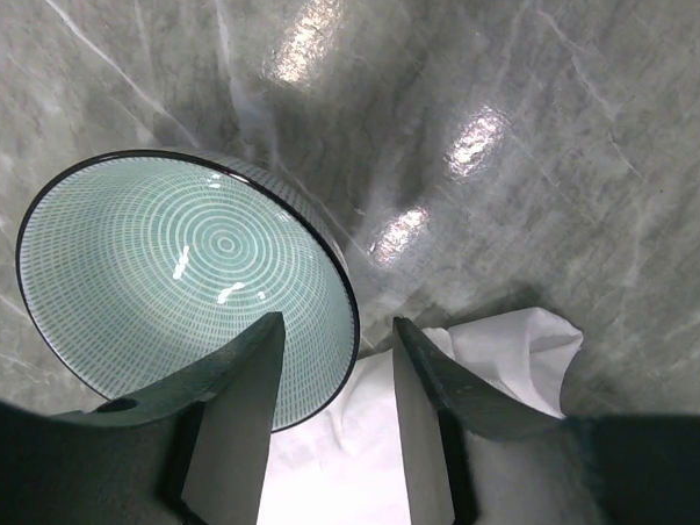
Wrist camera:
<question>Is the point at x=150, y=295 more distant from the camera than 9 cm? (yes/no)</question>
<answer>Yes.</answer>
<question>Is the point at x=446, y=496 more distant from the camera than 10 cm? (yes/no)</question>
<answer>No.</answer>
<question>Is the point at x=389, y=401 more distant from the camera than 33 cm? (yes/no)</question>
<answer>No.</answer>
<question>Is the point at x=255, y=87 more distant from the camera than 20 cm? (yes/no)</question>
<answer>No.</answer>
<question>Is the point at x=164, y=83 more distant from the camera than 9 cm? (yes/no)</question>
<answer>Yes.</answer>
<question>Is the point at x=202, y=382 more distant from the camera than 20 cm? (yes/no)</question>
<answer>No.</answer>
